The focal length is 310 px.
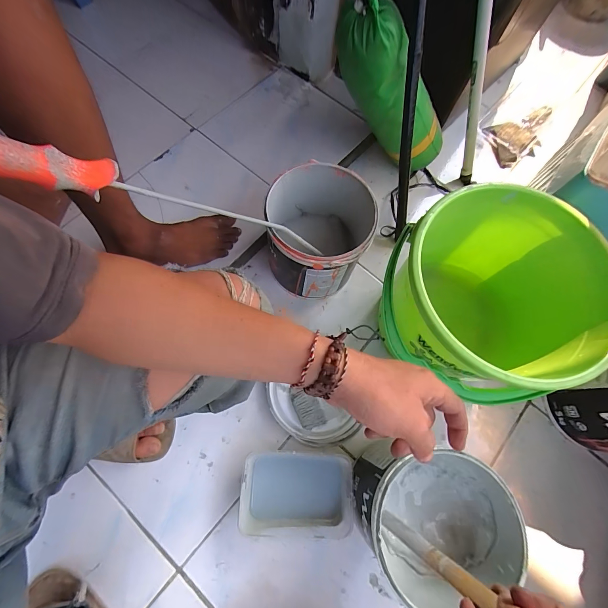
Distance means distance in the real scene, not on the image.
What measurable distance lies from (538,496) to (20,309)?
2.566 feet

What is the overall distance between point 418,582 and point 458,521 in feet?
0.315

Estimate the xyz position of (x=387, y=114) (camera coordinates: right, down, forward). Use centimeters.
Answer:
(16.2, -36.7, 60.9)

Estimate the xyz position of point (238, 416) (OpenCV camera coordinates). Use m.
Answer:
(-0.116, 0.198, 0.553)

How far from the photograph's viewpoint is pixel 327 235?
2.265 feet

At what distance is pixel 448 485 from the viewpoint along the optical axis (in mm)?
449

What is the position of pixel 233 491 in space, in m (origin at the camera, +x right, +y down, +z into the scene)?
(-0.116, 0.310, 0.520)

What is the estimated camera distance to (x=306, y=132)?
83.0 centimetres

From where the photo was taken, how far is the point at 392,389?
0.221 meters

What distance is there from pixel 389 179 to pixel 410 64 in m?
0.252

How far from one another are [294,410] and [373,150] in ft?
2.137

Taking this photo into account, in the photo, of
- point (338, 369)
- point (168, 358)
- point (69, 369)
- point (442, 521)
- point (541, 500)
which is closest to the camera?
point (338, 369)

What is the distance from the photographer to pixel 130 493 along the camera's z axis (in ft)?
1.681

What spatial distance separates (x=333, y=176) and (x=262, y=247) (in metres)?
0.209

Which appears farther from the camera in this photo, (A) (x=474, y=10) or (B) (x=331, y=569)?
(A) (x=474, y=10)

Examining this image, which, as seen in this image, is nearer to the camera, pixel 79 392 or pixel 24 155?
pixel 24 155

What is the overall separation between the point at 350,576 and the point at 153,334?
1.697 feet

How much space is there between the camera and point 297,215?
65.5cm

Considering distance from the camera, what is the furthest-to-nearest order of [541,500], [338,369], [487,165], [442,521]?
[487,165] → [541,500] → [442,521] → [338,369]

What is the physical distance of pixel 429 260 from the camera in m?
0.618

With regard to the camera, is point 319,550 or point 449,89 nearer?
point 319,550

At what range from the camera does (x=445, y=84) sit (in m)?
0.737

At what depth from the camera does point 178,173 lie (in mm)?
720
